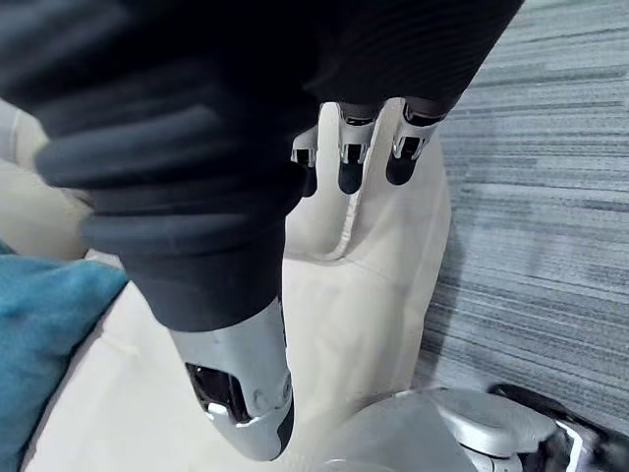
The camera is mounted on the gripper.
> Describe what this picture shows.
A robot hand with black coverings and silver-and-black fingertips hovers over a cream-coloured sofa with a teal cushion, beside a grey streaked carpet, with part of a silver and black mechanical device at the bottom right.
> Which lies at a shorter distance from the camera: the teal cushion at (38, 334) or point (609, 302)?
The teal cushion at (38, 334).
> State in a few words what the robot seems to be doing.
Reaching over a sofa
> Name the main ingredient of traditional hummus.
Chickpeas
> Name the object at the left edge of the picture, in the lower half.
A teal cushion
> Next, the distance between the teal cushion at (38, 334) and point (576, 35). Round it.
117 cm.
